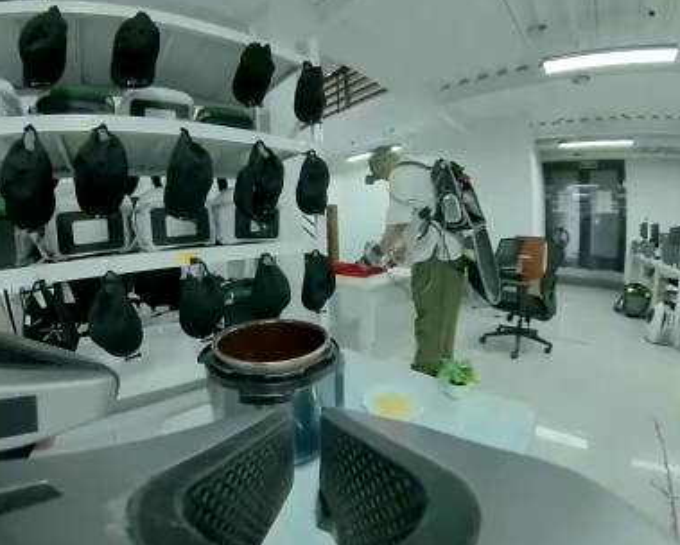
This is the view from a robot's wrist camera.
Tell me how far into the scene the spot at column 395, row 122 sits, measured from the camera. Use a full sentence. Along the camera's viewing axis, the spot at column 395, row 122 is 427 cm out.
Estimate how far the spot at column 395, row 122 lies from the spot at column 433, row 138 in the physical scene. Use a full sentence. The actual distance between the spot at column 433, row 138 and the spot at column 395, row 122 is close to 70 cm.
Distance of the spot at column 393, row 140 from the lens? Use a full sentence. From the lens, the spot at column 393, row 140 is about 467 cm away.
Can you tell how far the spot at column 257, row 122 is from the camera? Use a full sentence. The estimated depth of the spot at column 257, row 122 from the camera is 147 cm.
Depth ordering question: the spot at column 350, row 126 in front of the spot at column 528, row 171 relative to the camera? Nope
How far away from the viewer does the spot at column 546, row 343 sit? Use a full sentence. The spot at column 546, row 343 is at a depth of 221 cm.
